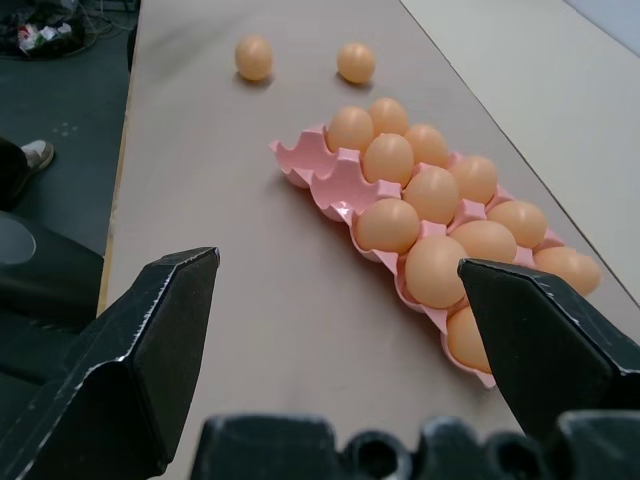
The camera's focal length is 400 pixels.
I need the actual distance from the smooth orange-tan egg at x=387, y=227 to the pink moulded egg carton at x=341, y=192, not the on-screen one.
They're about 6.4 centimeters apart.
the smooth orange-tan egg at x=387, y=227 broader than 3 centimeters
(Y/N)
Y
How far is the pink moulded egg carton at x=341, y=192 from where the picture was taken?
Close to 30.6 centimeters.
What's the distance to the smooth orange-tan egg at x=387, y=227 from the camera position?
I'd estimate 25.5 centimeters.
